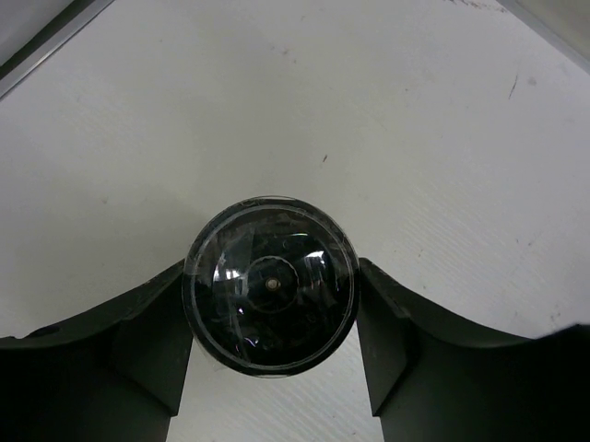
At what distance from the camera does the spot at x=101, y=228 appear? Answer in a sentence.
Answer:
I'd estimate 0.244m.
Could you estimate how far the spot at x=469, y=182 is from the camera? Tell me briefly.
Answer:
About 0.287m from the camera.
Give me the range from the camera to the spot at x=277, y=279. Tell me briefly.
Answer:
0.123m or so.
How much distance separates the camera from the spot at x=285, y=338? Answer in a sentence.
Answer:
The camera is 0.121m from the spot at x=285, y=338.
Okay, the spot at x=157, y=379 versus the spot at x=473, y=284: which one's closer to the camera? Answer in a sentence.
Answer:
It looks like the spot at x=157, y=379 is nearer.
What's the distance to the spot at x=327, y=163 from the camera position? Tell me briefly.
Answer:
Close to 0.273m.
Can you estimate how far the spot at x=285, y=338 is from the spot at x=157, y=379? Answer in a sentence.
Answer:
My estimate is 0.045m.
